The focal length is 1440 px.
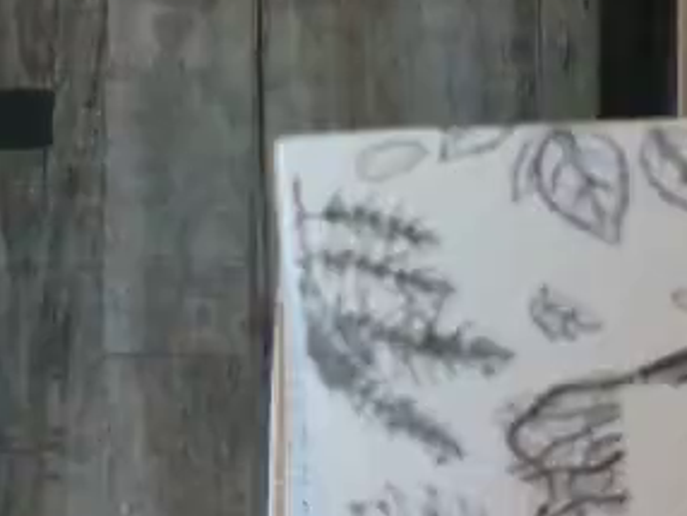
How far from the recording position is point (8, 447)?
16.82 inches

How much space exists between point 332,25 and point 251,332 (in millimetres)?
98

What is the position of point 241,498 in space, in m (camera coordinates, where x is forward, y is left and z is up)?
(0.434, 0.031, -0.071)

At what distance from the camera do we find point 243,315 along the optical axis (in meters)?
0.436

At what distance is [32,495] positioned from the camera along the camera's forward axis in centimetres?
42.7

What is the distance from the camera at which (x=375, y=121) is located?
444 millimetres

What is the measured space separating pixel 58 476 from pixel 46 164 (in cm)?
9.3

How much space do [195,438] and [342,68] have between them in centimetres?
12.1

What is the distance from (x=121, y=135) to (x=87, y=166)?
14 mm

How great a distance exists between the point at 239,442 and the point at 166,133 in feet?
0.315

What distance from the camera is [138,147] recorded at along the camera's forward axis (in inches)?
17.14

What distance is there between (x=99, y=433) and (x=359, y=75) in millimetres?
134

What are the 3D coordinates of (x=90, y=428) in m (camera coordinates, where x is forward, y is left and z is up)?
(0.430, 0.075, -0.051)

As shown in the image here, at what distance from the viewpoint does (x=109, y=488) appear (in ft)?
1.409

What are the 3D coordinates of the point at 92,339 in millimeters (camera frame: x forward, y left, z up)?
(431, 75, -25)

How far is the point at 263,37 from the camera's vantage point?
44.1 centimetres

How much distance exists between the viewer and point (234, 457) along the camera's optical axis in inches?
17.08

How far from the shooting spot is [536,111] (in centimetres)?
45.0
